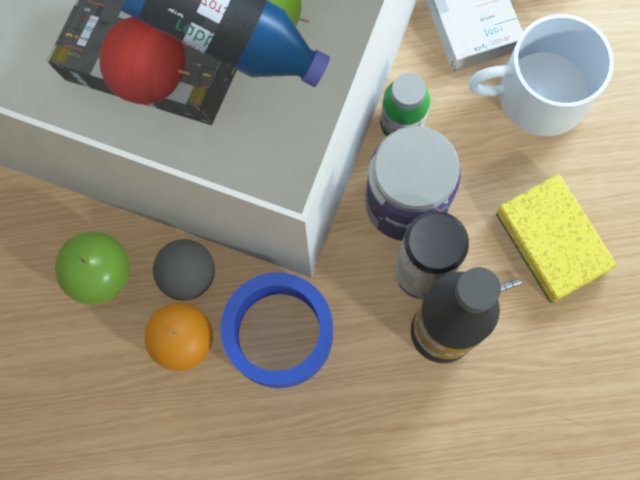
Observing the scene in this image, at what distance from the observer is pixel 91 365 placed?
894 millimetres

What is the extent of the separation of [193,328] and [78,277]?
0.367ft

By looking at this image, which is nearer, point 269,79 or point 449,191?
point 449,191

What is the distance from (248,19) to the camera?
0.791 m

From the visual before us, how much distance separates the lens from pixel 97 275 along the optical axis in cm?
85.3

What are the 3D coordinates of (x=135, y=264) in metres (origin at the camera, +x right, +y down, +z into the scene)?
(-0.175, 0.023, 0.915)

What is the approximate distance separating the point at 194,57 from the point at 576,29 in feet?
1.164

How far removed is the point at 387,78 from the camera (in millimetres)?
954

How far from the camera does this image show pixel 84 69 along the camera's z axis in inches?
35.62

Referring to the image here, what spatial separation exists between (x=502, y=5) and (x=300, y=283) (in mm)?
339

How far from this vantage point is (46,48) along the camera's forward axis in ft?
3.158

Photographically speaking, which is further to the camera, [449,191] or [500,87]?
[500,87]

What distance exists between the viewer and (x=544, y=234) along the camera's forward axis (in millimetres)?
888

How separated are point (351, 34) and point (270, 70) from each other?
0.175 meters

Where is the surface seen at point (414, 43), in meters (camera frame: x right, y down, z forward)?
(0.094, -0.196, 0.962)

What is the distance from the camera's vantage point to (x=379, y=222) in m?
0.885

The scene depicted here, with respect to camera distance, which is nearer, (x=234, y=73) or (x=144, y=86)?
(x=144, y=86)
